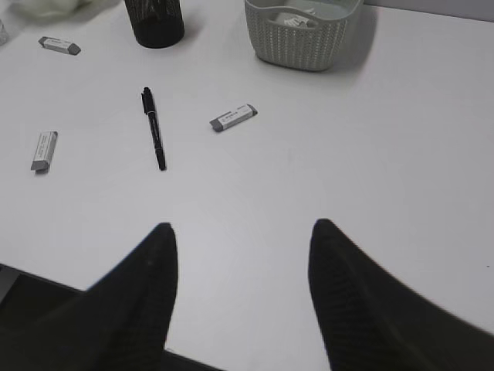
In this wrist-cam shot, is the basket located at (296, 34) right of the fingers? yes
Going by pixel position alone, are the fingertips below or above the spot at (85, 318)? above
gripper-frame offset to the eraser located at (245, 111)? right 8 mm, then down 56 mm, then forward 366 mm
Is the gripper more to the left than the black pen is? no
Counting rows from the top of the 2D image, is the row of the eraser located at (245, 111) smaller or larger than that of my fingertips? smaller
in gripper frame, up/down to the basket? up 32 mm
